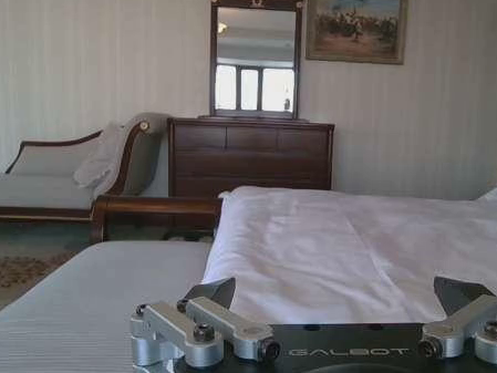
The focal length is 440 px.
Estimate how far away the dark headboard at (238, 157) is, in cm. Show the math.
Real span ≈ 112.2 cm
Edges: (169, 157), (331, 157)
Apparent span = 331 - 169 = 162 px
Distance from the camera = focal length * real span / apparent span = 440 * 112.2 / 162 = 304.7 cm
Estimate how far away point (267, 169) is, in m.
3.069
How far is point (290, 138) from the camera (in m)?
3.072
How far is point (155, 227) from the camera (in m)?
3.306
